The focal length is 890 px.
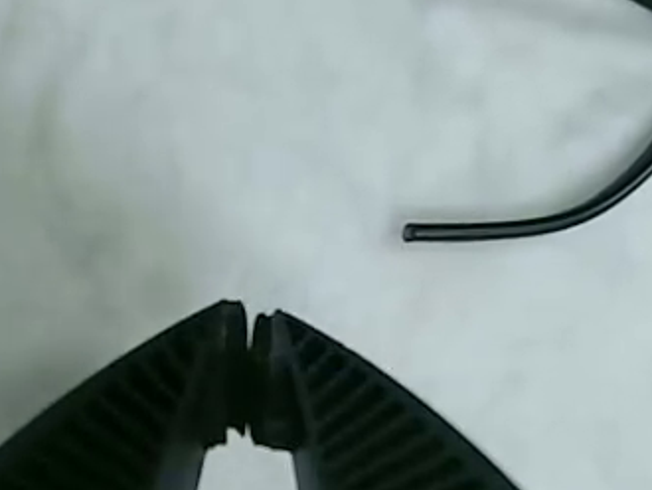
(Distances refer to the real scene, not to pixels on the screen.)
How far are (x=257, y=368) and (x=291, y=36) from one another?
0.06m

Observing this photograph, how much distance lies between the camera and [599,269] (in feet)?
0.56

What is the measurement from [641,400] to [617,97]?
0.185 feet

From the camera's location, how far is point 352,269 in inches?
6.21

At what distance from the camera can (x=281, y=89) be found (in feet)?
0.52

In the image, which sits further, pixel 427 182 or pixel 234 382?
pixel 427 182

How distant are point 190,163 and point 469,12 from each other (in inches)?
2.36

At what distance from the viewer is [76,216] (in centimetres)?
14.7

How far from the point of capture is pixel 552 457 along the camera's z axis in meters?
0.16

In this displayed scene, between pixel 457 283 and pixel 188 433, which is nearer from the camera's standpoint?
pixel 188 433

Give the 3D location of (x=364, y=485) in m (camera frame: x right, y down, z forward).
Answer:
(0.004, 0.025, 0.097)

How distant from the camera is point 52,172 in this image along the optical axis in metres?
0.15

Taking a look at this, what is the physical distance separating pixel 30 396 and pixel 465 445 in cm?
7.4

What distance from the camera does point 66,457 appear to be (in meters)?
0.10

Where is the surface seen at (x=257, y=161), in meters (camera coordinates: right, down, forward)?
(-0.012, -0.015, 0.155)

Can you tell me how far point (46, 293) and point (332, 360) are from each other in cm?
5.3

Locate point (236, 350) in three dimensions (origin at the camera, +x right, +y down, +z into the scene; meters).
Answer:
(-0.013, 0.015, 0.127)

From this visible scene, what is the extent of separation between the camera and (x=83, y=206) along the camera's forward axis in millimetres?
147

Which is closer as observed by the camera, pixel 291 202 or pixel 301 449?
pixel 301 449

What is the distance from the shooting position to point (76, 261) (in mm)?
146

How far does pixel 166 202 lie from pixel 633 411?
0.303 ft
